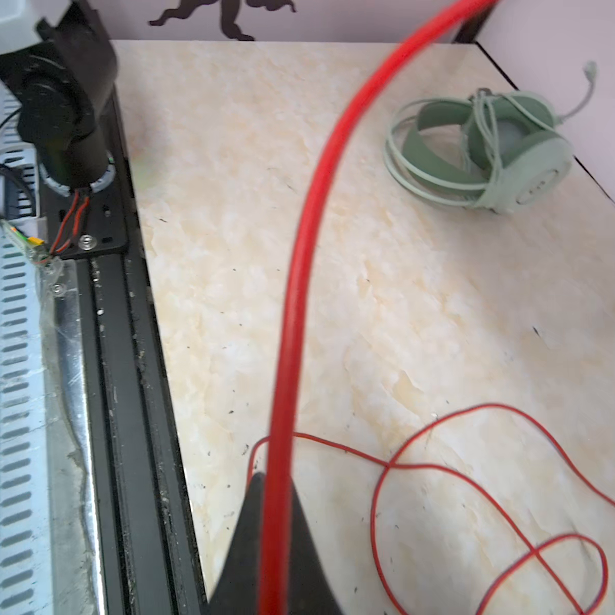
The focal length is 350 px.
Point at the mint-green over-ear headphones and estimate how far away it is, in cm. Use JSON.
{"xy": [518, 159], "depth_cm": 41.4}
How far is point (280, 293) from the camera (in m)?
0.363
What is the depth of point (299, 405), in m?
0.317
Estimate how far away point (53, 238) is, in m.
0.332
